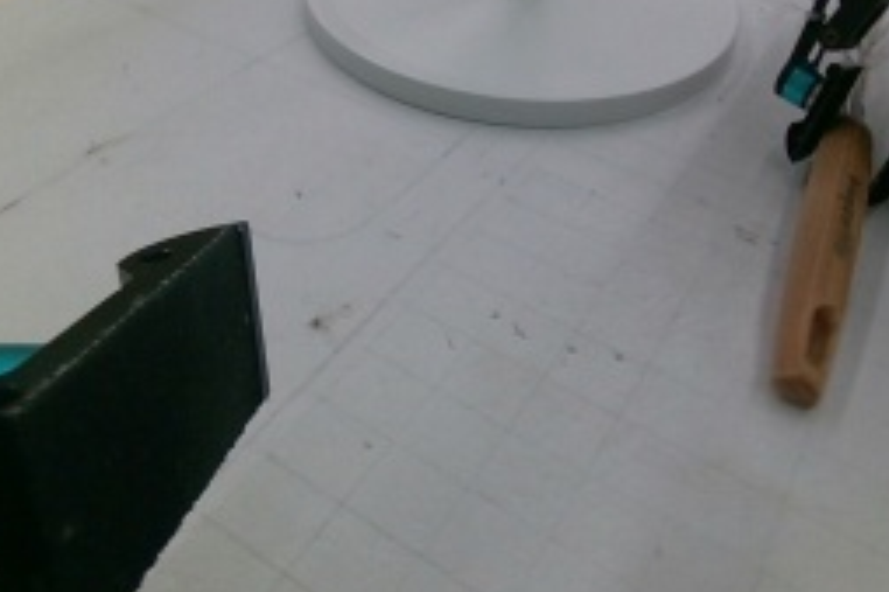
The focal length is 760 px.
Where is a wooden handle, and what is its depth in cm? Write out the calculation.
Location: (834, 197)
Edge pixels: (793, 256), (851, 268)
Size in pixels = sqrt((851 - 793)^2 + (268 - 256)^2) = 59 px
Physical size: about 1.9 cm
Depth = focal length * physical size / size in pixels = 760 * 1.9 / 59 = 24.5 cm
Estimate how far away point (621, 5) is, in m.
0.36
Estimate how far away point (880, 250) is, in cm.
26.9
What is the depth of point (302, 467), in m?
0.19
